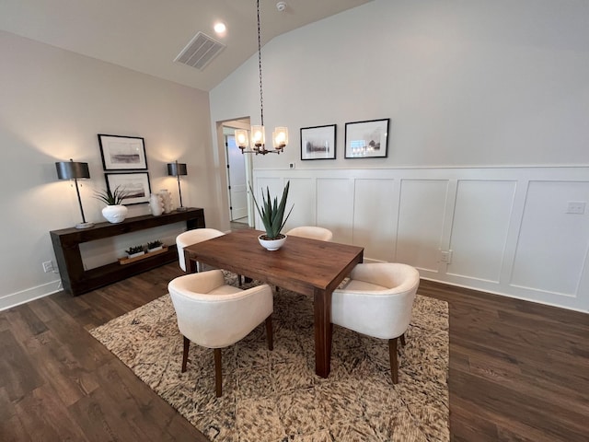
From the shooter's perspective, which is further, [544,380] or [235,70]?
[235,70]

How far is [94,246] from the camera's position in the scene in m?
3.15

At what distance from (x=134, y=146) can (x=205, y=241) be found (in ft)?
7.19

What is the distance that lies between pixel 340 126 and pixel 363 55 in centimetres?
82

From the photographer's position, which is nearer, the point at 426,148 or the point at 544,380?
the point at 544,380

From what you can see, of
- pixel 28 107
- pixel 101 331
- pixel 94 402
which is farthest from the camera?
pixel 28 107

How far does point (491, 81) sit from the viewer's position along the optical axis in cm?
232

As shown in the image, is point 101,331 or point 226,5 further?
point 226,5

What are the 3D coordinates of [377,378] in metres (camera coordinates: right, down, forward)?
(0.56, 1.05, 1.62)

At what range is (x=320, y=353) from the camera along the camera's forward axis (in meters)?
1.57

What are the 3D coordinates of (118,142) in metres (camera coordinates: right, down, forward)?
(-2.38, -1.06, 3.27)

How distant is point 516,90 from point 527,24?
1.75 ft

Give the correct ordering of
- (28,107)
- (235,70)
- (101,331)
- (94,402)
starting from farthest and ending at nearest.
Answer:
(235,70) → (28,107) → (101,331) → (94,402)

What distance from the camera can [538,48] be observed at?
2.12m

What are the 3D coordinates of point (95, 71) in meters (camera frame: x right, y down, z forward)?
(-2.47, -1.85, 2.99)

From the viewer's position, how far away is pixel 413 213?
9.48ft

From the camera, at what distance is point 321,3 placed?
2.81m

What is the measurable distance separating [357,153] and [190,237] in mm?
2235

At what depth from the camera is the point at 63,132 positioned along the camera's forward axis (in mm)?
2803

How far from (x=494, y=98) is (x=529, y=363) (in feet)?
7.53

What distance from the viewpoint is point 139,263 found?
10.7 feet

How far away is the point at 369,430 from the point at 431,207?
7.48 ft

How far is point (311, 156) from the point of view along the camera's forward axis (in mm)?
3479
